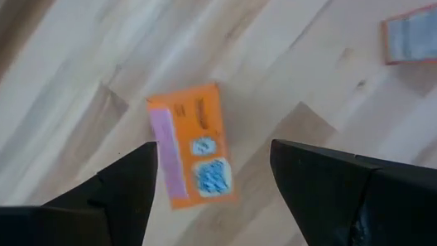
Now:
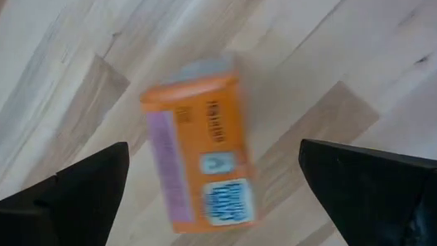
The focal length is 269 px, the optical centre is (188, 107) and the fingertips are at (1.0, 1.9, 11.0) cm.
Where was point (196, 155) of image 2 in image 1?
[188, 141]
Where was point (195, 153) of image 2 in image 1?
[187, 139]
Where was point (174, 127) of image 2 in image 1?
[172, 121]
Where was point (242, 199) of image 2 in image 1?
[222, 174]
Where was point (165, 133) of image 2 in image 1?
[166, 125]
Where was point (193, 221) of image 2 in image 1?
[186, 195]
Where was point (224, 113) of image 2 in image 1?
[208, 108]
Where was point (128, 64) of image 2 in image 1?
[128, 91]
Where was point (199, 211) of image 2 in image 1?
[191, 186]
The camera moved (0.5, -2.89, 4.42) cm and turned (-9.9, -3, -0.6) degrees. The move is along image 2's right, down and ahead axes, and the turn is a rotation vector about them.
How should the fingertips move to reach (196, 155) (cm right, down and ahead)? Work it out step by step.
Match in image 1: (188, 141)
Lens distortion: small
Without the rotation = (188, 141) rotated by (9.9, 3, 0.6) degrees = (202, 94)
Parallax in y = 94 − 155 = -61 px
Pixels from centre = 94 − 107 = -13 px
Depth = (focal length × move down − pixels from centre × move ahead) / parallax = (269 × (-2.89) − (-13) × 4.42) / (-61) = (-777.41 − (-57.46)) / (-61) = -719.95 / (-61) = 11.8 cm
Right of the camera = (x − centre x) × depth / focal length = (196 − 188) × 11.8 / 269 = 0.4 cm
Down from the camera = (y − centre y) × depth / focal length = (155 − 107) × 11.8 / 269 = 2.1 cm
From the fingertips = (right, down, depth) − fingertips = (0.4, 2.1, 11.8) − (1.0, 1.9, 11.0) = (-0.6, 0.2, 0.8) cm
Is that point where the fingertips would close? maybe
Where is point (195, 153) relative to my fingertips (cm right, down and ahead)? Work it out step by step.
Match in image 1: (187, 139)
Lens distortion: small
Without the rotation = (187, 139) rotated by (9.9, 3, 0.6) degrees = (201, 92)
Parallax in y = 92 − 153 = -61 px
Pixels from centre = 92 − 107 = -15 px
Depth = (focal length × move down − pixels from centre × move ahead) / parallax = (269 × (-2.89) − (-15) × 4.42) / (-61) = (-777.41 − (-66.3)) / (-61) = -711.11 / (-61) = 11.7 cm
Right of the camera = (x − centre x) × depth / focal length = (195 − 188) × 11.7 / 269 = 0.3 cm
Down from the camera = (y − centre y) × depth / focal length = (153 − 107) × 11.7 / 269 = 2.0 cm
From the fingertips = (right, down, depth) − fingertips = (0.3, 2.0, 11.7) − (1.0, 1.9, 11.0) = (-0.7, 0.1, 0.7) cm
Is that point where the fingertips would close? maybe
